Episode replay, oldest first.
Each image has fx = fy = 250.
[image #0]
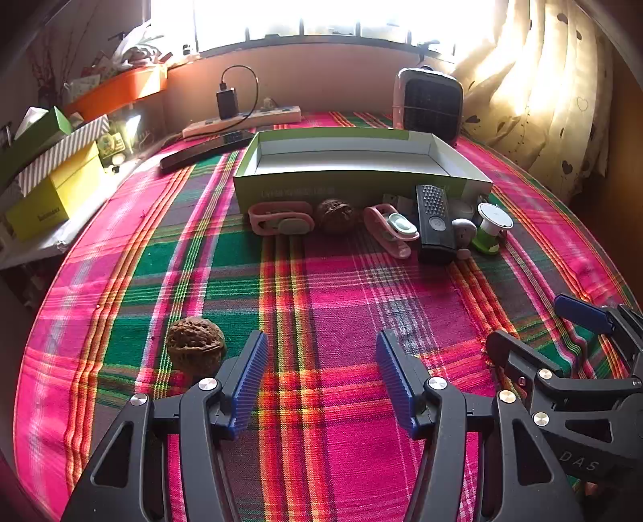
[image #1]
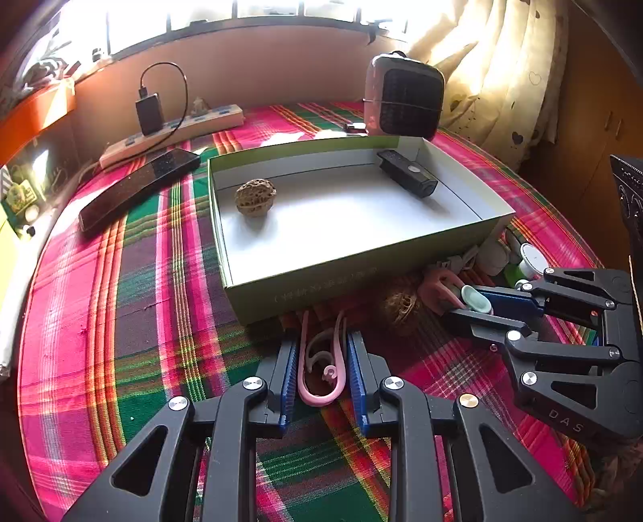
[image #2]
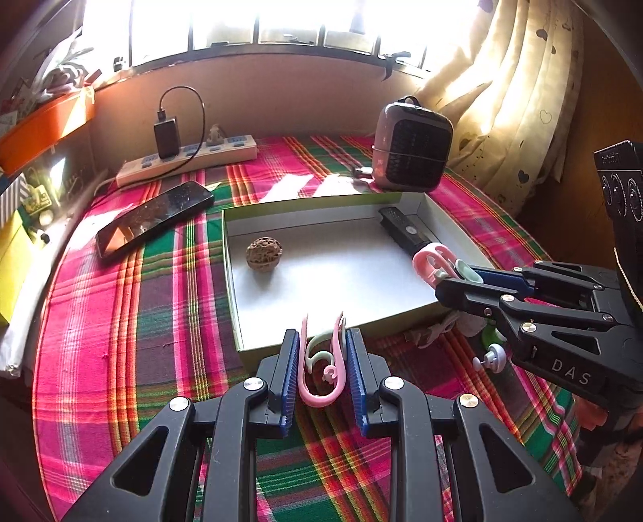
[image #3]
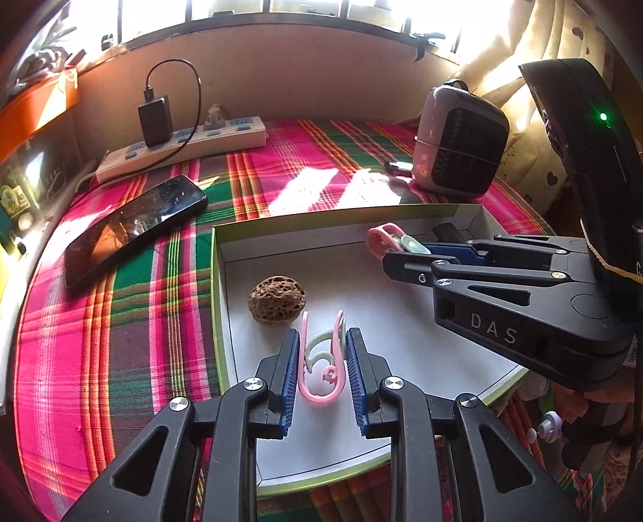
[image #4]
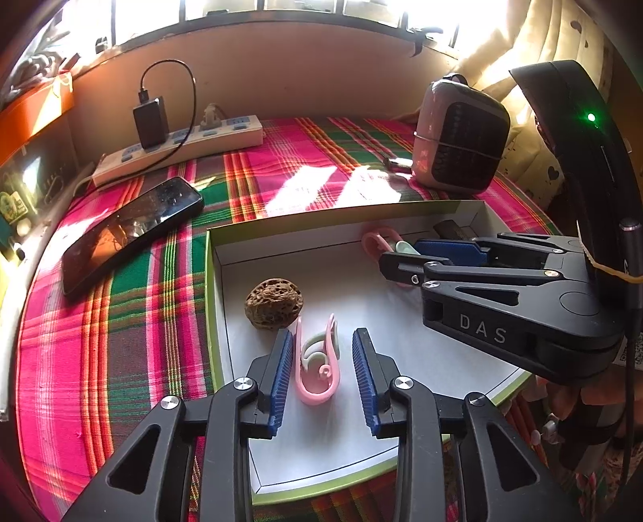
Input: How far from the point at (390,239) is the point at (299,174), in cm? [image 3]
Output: Close to 14.7 cm.
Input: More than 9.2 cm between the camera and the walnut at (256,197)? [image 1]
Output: Yes
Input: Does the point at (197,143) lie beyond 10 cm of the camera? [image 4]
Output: Yes
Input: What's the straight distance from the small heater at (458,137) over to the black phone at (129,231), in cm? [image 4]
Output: Best guess: 32.8 cm.
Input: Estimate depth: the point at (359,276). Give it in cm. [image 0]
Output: Depth: 15.5 cm.
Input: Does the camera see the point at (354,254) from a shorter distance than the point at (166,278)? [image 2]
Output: No
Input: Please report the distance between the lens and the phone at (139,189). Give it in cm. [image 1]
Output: Roughly 19.6 cm from the viewpoint.
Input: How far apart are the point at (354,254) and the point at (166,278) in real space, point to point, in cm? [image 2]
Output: Around 18.3 cm.
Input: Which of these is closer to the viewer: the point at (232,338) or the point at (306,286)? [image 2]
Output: The point at (232,338) is closer to the camera.
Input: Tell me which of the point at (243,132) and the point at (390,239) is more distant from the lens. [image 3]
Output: The point at (243,132) is more distant.
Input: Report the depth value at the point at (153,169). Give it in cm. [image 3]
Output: Roughly 25.2 cm from the viewpoint.
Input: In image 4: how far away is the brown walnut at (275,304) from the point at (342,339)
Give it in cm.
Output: My estimate is 4.6 cm.
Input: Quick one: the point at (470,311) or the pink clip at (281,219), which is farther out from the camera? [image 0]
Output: The pink clip at (281,219), by depth.
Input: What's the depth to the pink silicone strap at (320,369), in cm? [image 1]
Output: Around 11.9 cm.
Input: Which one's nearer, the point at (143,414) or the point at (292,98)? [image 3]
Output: Going with the point at (143,414).
